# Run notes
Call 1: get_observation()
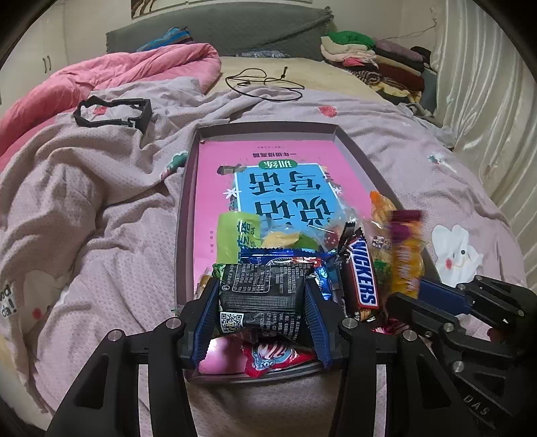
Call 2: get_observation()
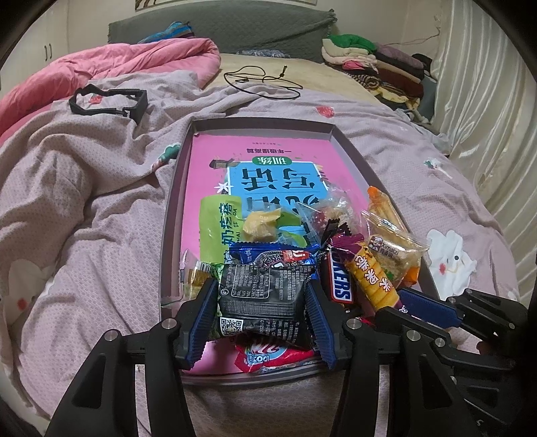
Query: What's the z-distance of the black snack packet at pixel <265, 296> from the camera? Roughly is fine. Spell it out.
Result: One hundred five millimetres.
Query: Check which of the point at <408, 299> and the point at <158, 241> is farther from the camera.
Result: The point at <158, 241>.
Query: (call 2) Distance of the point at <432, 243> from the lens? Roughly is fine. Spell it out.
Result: Two hundred five millimetres.
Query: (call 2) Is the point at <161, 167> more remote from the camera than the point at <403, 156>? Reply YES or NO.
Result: NO.
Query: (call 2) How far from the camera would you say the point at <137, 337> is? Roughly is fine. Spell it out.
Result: Sixty-eight millimetres.
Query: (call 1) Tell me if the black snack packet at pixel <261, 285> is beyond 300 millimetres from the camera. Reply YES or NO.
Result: NO.
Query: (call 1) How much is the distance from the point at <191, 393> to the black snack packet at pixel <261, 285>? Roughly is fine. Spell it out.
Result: Ninety-five millimetres.
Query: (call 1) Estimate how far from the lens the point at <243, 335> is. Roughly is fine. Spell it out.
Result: One hundred nineteen millimetres.
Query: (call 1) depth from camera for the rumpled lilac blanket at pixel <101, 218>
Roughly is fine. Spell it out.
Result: Two hundred five millimetres.
